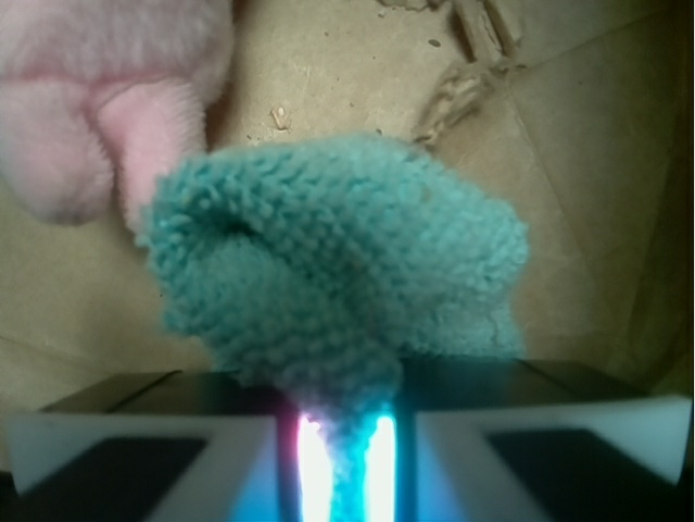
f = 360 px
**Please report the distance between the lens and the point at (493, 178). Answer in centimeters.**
6.6 cm.

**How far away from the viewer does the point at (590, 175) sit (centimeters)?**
6.7 cm.

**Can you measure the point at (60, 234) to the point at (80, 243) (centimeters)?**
0.4 cm.

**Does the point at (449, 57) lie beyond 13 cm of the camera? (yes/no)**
No.

